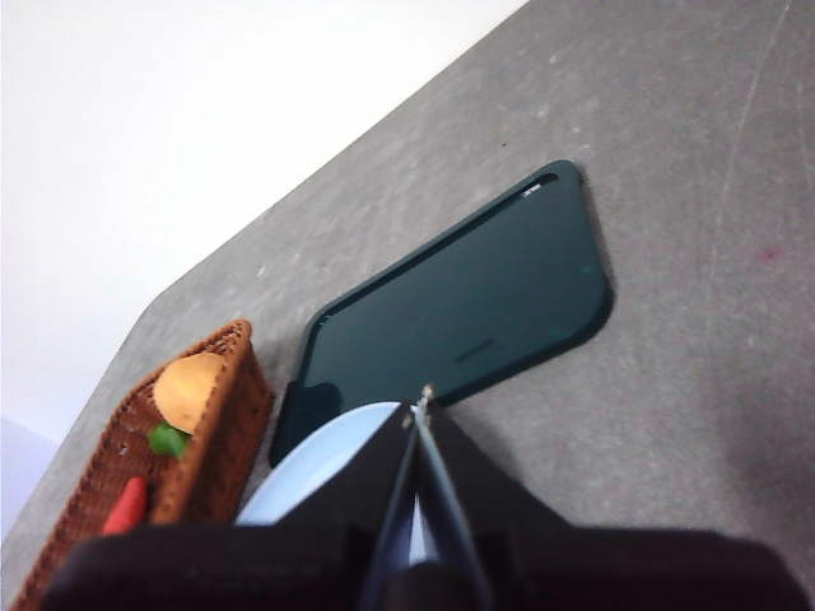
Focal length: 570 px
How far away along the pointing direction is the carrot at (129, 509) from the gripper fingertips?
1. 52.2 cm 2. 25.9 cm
2
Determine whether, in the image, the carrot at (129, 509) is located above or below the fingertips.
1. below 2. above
1
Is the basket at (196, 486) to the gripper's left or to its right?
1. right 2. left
2
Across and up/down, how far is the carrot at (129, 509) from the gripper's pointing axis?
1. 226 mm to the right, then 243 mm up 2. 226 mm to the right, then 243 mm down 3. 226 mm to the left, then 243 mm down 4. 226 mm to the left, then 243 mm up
3
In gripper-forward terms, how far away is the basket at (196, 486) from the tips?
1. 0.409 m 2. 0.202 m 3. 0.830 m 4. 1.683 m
2
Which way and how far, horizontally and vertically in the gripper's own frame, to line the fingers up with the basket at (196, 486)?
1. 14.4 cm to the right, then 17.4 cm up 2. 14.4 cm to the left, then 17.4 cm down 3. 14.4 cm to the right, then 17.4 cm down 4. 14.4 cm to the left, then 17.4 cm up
2
